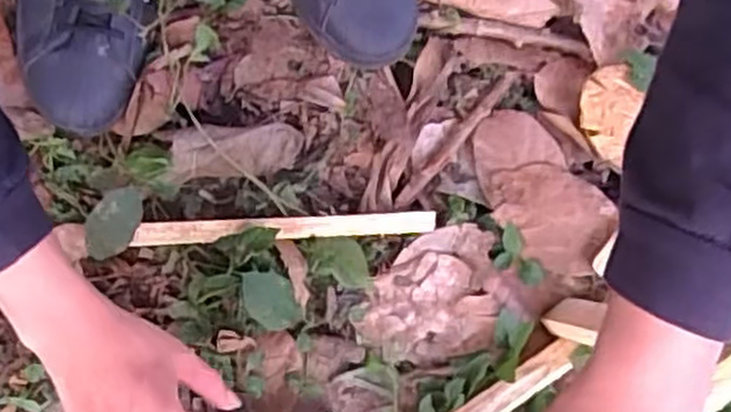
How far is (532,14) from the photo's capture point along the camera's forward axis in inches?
25.82

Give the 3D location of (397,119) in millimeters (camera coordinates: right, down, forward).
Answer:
(22, -69, 633)

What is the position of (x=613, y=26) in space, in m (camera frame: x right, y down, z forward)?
(0.196, -0.145, 0.658)

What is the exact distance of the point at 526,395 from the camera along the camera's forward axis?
0.601m

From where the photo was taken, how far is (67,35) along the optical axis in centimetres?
56.7

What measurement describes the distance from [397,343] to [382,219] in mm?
95

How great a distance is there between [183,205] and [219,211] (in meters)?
0.028

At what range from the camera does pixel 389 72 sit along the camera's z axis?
643mm

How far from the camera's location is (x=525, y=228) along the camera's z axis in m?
0.625

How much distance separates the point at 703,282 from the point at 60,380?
0.358 metres

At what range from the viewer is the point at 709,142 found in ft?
1.035

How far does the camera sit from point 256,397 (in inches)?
23.56

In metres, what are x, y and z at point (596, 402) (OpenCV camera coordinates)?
(0.089, 0.077, 0.328)

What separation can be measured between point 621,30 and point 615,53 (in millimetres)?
22

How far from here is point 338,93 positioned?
0.640 meters

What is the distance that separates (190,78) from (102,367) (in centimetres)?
24.0

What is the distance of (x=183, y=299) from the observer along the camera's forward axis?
1.967 feet

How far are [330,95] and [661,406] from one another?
0.382 m
